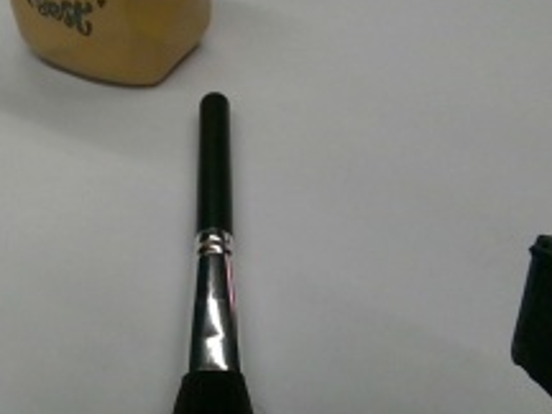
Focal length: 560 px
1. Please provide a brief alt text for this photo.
Black-handled brush on a pale surface
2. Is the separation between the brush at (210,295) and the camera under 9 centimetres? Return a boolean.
False
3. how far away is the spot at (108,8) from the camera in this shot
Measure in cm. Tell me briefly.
It's about 20.1 centimetres away.
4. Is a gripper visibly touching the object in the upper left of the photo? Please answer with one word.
No
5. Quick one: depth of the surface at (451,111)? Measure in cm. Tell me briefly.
Looks like 23.7 centimetres.
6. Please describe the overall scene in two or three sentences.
A brush with a black handle and a shiny silver metal collar lies on a plain, pale surface, its dark end cut off by the bottom of the frame. Part of a tan or mustard-coloured object with dark lettering is visible in the upper left. A dark object extends into view at the right edge.
